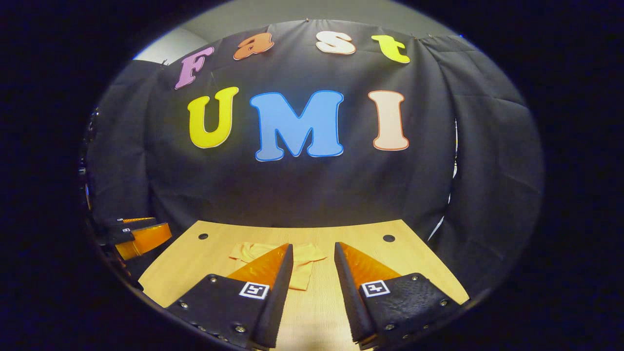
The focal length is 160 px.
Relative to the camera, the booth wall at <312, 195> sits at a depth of 0.646 m.
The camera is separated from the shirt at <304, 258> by 0.475 m.
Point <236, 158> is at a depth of 0.596 m.
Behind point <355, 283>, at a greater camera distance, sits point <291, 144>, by 0.511 m.
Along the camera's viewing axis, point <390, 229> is 0.610 m out.
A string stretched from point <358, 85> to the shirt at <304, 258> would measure 0.780 m.
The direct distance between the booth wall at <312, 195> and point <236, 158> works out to 0.365 m.
